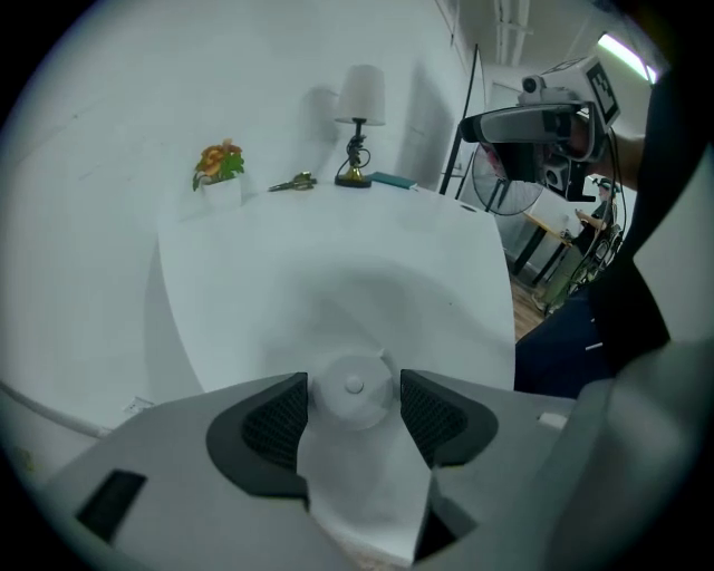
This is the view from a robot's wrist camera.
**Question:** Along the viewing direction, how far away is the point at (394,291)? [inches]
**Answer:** Depth: 7.0 in.

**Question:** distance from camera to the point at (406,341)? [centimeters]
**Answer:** About 13.6 cm.

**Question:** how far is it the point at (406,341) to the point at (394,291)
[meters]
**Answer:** Roughly 0.059 m in a straight line.

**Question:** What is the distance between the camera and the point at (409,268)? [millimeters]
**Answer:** 214 mm from the camera.

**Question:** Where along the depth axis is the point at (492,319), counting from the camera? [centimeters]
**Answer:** It's 16.2 cm away.

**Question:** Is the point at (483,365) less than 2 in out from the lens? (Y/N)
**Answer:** N

